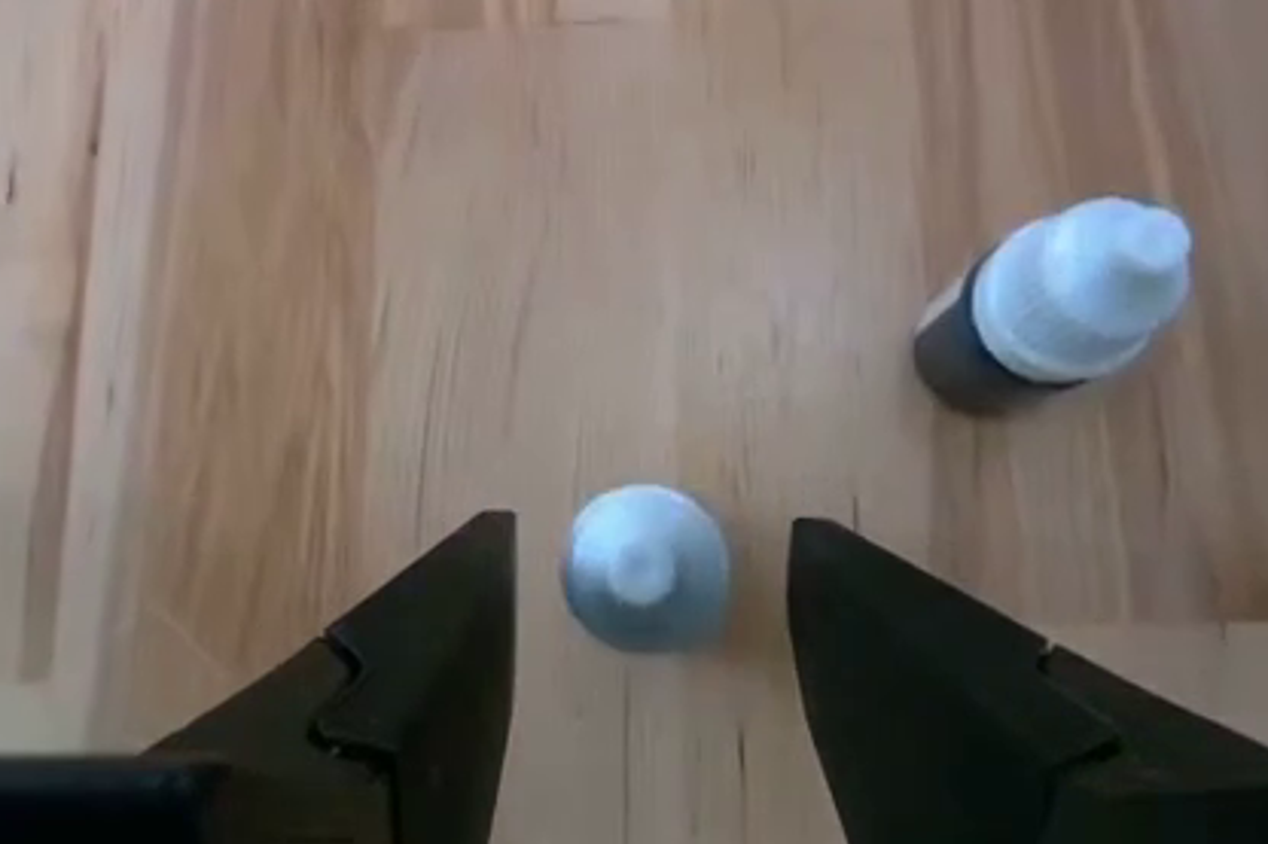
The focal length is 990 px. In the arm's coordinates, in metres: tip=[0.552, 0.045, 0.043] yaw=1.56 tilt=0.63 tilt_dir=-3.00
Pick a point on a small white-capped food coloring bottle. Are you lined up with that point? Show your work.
Small white-capped food coloring bottle: pixel (647, 571)
Going straight down, the gripper lands at: (671, 567)
Error right in the picture ≈ -0.002 m
Error up in the picture ≈ -0.001 m
Picture right, in the arm's axes = (cos(yaw), sin(yaw)) = (cos(1.56), sin(1.56)) = (0.011, 1.000)
Picture up, in the arm's axes = (-sin(yaw), cos(yaw)) = (-1.000, 0.011)
Move = error right × picture right + error up × picture up = -0.002 × (0.011, 1.000) + (-0.001) × (-1.000, 0.011) = (0.001, -0.002) m
Goal = tip + move = (0.552, 0.045) + (0.001, -0.002) = (0.553, 0.043) m
Length of the move = √(0.001² + (-0.002)²) = 0.002 m
Lined up (within 0.02 m)? 0.002 < 0.02, so yes
